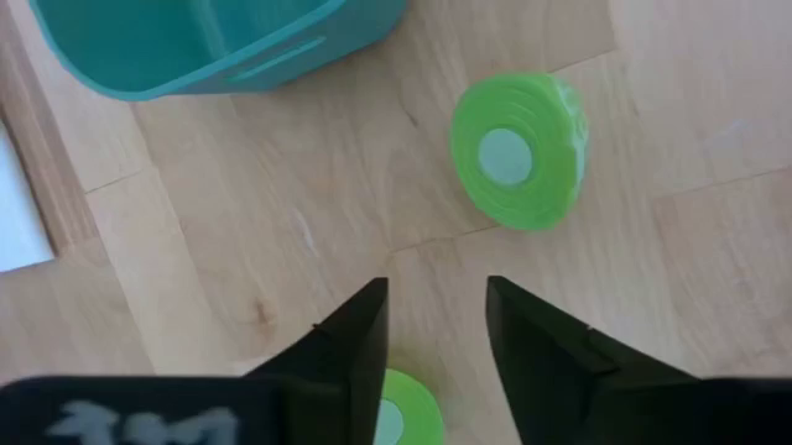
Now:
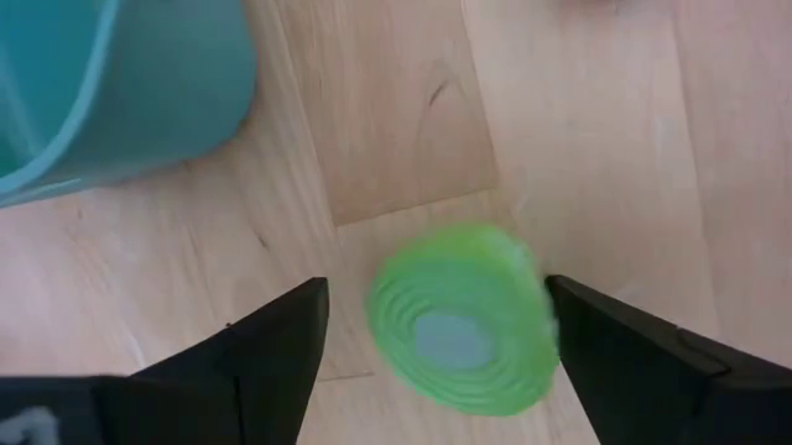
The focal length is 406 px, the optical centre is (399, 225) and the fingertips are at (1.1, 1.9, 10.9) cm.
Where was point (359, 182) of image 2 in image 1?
[493, 59]
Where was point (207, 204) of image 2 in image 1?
[365, 94]
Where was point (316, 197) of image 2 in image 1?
[457, 76]
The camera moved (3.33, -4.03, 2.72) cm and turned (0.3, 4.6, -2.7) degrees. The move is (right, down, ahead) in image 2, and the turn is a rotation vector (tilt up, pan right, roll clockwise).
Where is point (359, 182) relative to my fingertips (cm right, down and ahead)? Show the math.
Same point in image 1: (493, 59)
Lens distortion: small
Corrected for the turn = (493, 59) rotated by (-0.3, -4.6, 2.7) degrees = (467, 68)
Disparity in y = 68 - 182 = -114 px
Pixels from centre = 68 - 225 = -157 px
Depth = (focal length × move down - pixels from centre × move ahead) / disparity = (406 × (-4.03) - (-157) × 2.72) / (-114) = (-1636.18 - (-427.04)) / (-114) = -1209.14 / (-114) = 10.6 cm
Right of the camera = (x - centre x) × depth / focal length = (359 - 399) × 10.6 / 406 = -1.0 cm
Down from the camera = (y - centre y) × depth / focal length = (182 - 225) × 10.6 / 406 = -1.1 cm
Offset = (right, down, depth) - fingertips = (-1.0, -1.1, 10.6) - (1.1, 1.9, 10.9) = (-2.1, -3.0, -0.3) cm
Between the fingers? no
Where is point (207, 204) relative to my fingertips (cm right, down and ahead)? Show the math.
Same point in image 1: (365, 94)
Lens distortion: small
Corrected for the turn = (365, 94) rotated by (-0.3, -4.6, 2.7) degrees = (338, 93)
Disparity in x = 338 - 207 = 131 px
Pixels from centre = 338 - 399 = -61 px
Depth = (focal length × move right - pixels from centre × move ahead) / disparity = (406 × 3.33 - (-61) × 2.72) / 131 = (1351.98 - (-165.92)) / 131 = 1517.9 / 131 = 11.6 cm
Right of the camera = (x - centre x) × depth / focal length = (207 - 399) × 11.6 / 406 = -5.5 cm
Down from the camera = (y - centre y) × depth / focal length = (204 - 225) × 11.6 / 406 = -0.6 cm
Offset = (right, down, depth) - fingertips = (-5.5, -0.6, 11.6) - (1.1, 1.9, 10.9) = (-6.6, -2.5, 0.7) cm
Between the fingers? no
